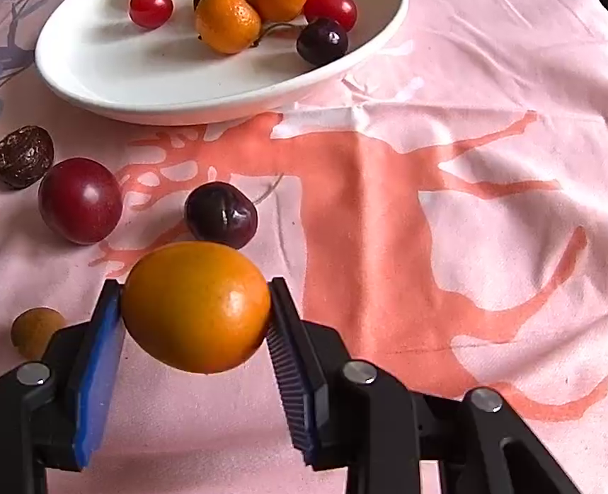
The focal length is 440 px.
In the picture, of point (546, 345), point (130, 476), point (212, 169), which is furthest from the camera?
point (212, 169)

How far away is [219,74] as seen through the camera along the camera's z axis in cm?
23.9

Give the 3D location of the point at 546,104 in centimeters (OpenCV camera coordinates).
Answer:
(14.7, -7.4, 21.8)

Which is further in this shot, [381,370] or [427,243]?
[427,243]

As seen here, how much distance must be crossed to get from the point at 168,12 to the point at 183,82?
76 millimetres

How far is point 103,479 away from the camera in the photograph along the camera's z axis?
5.11 inches

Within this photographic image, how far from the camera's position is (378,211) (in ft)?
0.62

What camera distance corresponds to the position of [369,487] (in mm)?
58

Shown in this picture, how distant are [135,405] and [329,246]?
10.0 centimetres

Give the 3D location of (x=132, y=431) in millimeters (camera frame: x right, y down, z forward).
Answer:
(-59, 71, 143)

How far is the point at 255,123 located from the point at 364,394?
0.18 metres

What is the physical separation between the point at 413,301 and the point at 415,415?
0.10 metres

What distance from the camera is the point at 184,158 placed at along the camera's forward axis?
0.704 feet

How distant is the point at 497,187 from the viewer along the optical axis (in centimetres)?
19.1

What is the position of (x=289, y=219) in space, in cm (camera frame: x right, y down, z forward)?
(-0.7, -1.2, 19.2)

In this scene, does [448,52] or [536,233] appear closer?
[536,233]

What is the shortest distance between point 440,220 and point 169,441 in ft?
0.46

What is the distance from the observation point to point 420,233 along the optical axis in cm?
18.2

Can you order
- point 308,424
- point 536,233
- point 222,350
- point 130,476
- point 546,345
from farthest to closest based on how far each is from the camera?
point 536,233
point 546,345
point 130,476
point 222,350
point 308,424

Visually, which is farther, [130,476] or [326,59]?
[326,59]

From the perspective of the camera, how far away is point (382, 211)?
18.9cm

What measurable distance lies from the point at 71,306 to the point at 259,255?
0.09 meters

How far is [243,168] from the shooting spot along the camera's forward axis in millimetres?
209
